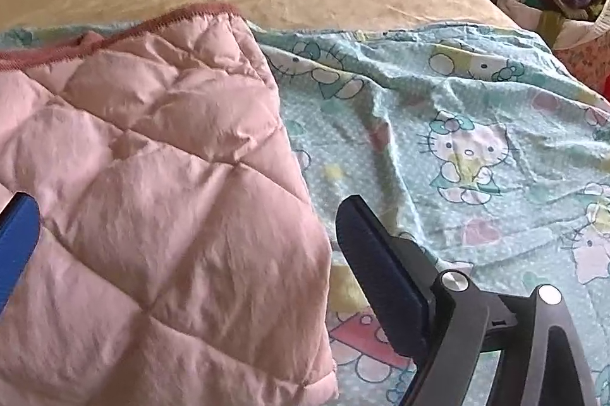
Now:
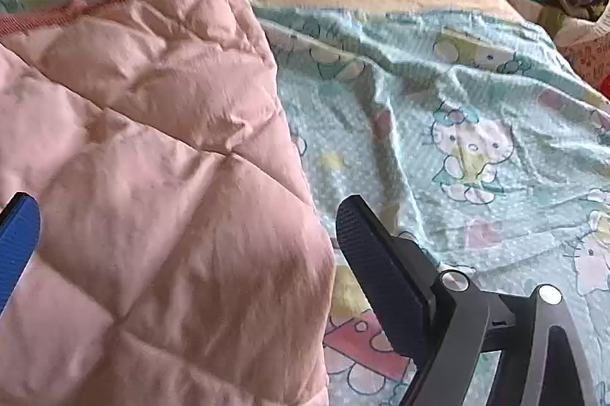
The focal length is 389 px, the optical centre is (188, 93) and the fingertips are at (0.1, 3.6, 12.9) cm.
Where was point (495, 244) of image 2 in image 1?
[492, 240]
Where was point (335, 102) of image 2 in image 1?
[336, 119]
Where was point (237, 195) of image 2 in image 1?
[244, 197]
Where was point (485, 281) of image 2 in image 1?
[483, 274]
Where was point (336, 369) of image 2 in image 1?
[344, 360]
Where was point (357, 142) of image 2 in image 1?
[357, 154]
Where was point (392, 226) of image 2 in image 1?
[391, 227]
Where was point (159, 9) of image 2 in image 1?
[170, 40]
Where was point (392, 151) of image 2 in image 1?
[390, 160]
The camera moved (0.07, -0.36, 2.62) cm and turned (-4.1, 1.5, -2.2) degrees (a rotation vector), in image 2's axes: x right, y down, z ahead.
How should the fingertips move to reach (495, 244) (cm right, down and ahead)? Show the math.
In image 1: (492, 240)
Lens distortion: too large to triangulate
Estimated depth ~ 19.2 cm
Right of the camera ~ 21.4 cm
Down from the camera ~ 10.5 cm
Offset = (right, down, depth) - fingertips = (21.4, 10.5, 19.2) - (0.1, 3.6, 12.9) = (21.3, 6.9, 6.3) cm
Would the fingertips close on that exact spot? no
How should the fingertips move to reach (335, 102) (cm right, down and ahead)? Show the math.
In image 1: (336, 119)
Lens distortion: too large to triangulate
Estimated depth ~ 32.5 cm
Right of the camera ~ 12.9 cm
Down from the camera ~ 0.8 cm
Offset = (right, down, depth) - fingertips = (12.9, 0.8, 32.5) - (0.1, 3.6, 12.9) = (12.8, -2.8, 19.6) cm
Would the fingertips close on that exact spot? no
